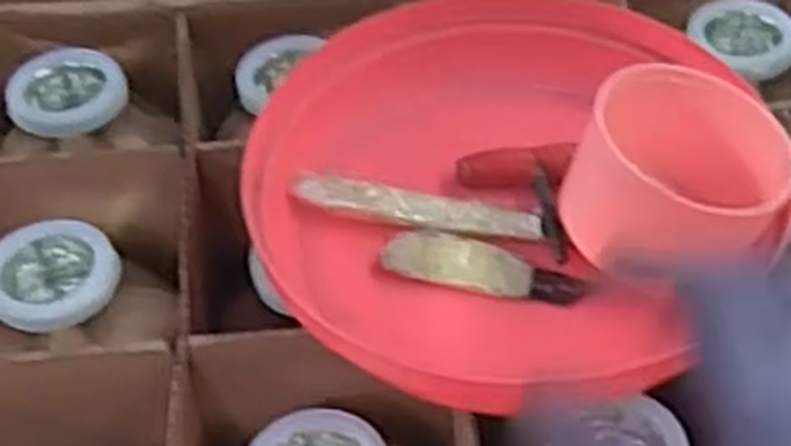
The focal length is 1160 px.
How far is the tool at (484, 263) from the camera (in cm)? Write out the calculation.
Edges: (380, 251), (588, 291)
Physical size across the line of sight ≈ 9.2 cm
Size in the image = √((588 − 380)² + (291 − 251)²) = 212 px
Distance = focal length × physical size ÷ size in the image = 1160 × 9.2 ÷ 212 = 50.3 cm
